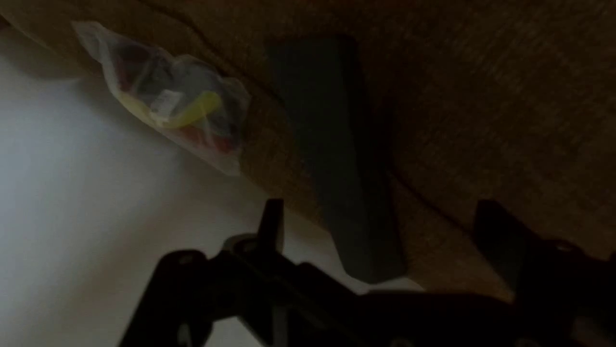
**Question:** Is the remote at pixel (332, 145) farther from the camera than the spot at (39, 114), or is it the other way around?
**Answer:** spot at (39, 114)

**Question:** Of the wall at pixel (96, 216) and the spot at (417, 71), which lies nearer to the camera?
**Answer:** spot at (417, 71)

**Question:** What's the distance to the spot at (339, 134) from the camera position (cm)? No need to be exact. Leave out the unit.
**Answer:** 17

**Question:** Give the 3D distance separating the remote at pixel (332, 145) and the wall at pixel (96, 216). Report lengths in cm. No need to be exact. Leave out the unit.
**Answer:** 30

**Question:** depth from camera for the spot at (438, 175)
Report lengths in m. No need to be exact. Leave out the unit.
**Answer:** 0.18

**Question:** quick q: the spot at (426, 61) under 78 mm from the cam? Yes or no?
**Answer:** No.

